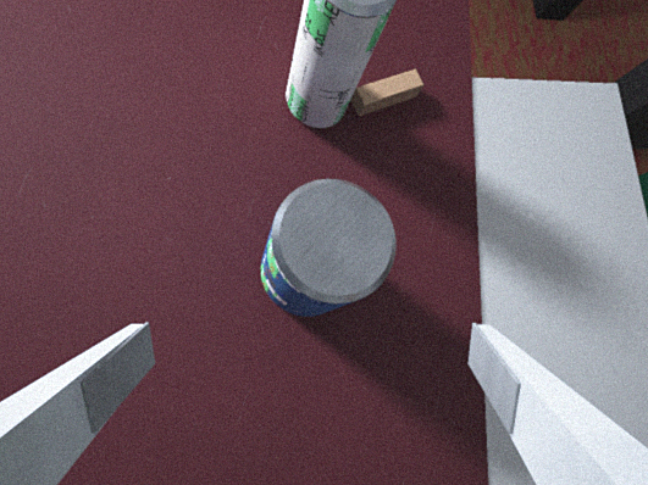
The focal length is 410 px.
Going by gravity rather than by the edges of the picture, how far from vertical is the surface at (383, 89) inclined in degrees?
89 degrees.
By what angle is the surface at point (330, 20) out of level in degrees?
90 degrees.
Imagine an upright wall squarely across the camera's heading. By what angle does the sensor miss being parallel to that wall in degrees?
71 degrees.
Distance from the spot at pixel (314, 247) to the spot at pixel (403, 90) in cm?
21.5 centimetres.
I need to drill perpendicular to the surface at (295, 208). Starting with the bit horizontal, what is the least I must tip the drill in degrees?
89 degrees.
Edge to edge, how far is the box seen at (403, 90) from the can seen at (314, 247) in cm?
11.5 centimetres.
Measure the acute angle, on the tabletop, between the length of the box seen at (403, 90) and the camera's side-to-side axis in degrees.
26 degrees.
